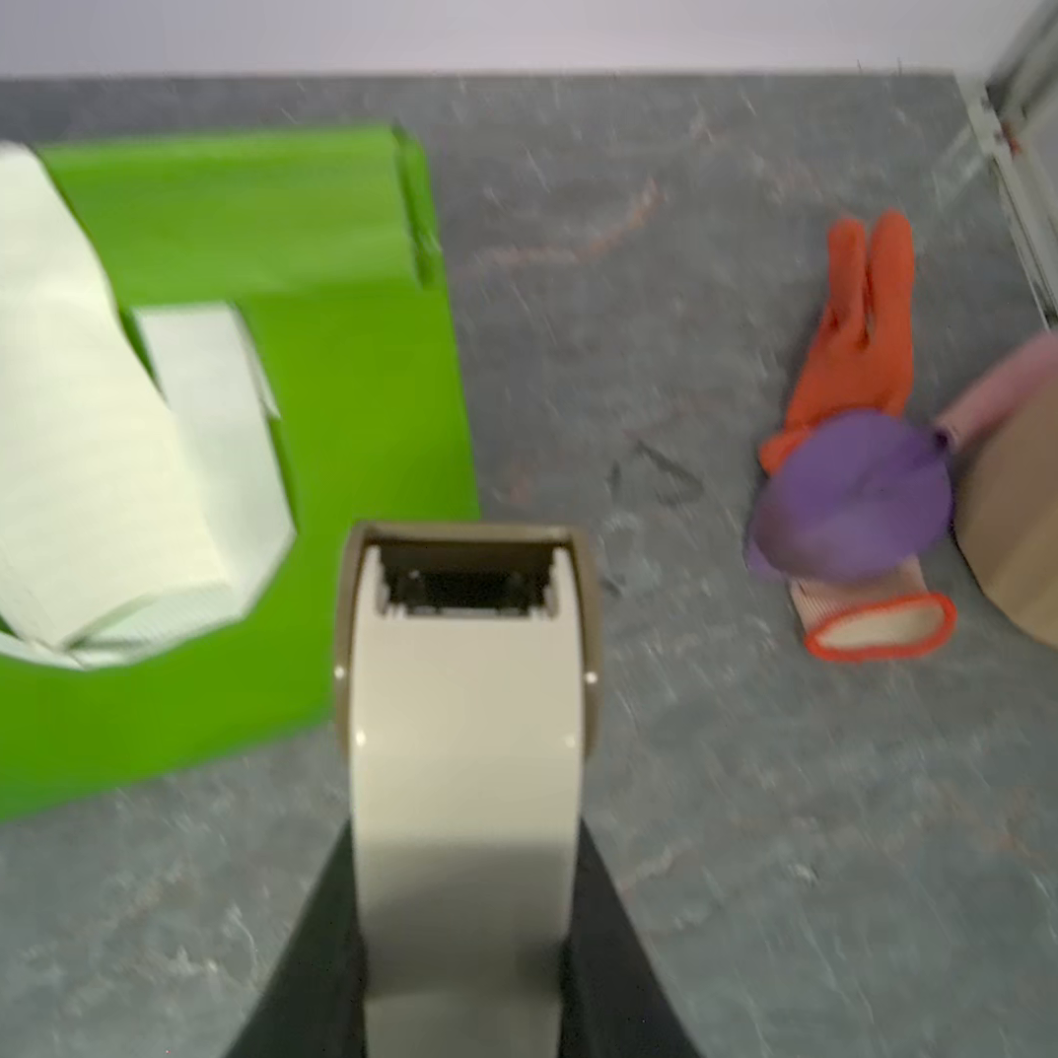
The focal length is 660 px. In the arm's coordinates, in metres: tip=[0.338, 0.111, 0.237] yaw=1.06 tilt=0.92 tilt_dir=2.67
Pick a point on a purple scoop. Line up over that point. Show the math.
Purple scoop: pixel (857, 501)
Where the gripper would land: (455, 857)
Error right in the image ≈ 0.192 m
Error up in the image ≈ 0.143 m
Image right, in the arm's axes = (cos(yaw), sin(yaw)) = (cos(1.06), sin(1.06)) = (0.489, 0.872)
Image up, in the arm's axes = (-sin(yaw), cos(yaw)) = (-0.872, 0.489)
Move = error right · image right + error up · image up = 0.192 · (0.489, 0.872) + 0.143 · (-0.872, 0.489) = (-0.031, 0.237) m
New position = tip + move = (0.338, 0.111) + (-0.031, 0.237) = (0.307, 0.348) m
Distance to move = √((-0.031)² + 0.237²) = 0.239 m
Lined up to begin with (within 0.02 m)? 0.239 ≥ 0.02, so no
